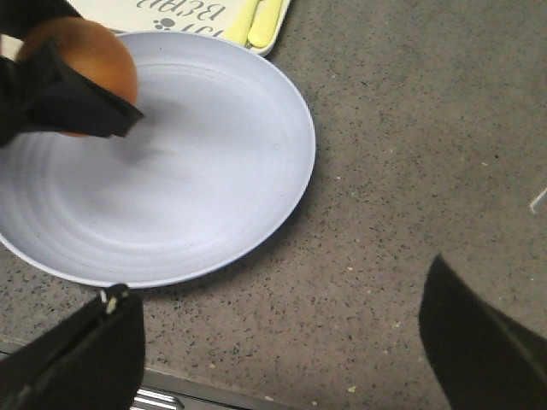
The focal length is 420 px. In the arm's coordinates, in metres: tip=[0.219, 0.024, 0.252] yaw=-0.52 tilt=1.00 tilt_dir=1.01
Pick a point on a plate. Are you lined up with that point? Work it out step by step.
Plate: at (155, 207)
Where the gripper would land if lowered straight down: (266, 407)
Error right in the image ≈ -0.077 m
Error up in the image ≈ 0.123 m
Image right, in the arm's axes = (cos(yaw), sin(yaw)) = (cos(-0.52), sin(-0.52)) = (0.868, -0.497)
Image up, in the arm's axes = (-sin(yaw), cos(yaw)) = (0.497, 0.868)
Move = error right · image right + error up · image up = -0.077 · (0.868, -0.497) + 0.123 · (0.497, 0.868) = (-0.006, 0.145) m
New position = tip + move = (0.219, 0.024) + (-0.006, 0.145) = (0.213, 0.169) m
Distance to move = √((-0.006)² + 0.145²) = 0.145 m
Lined up (within 0.02 m)? 0.145 ≥ 0.02, so no
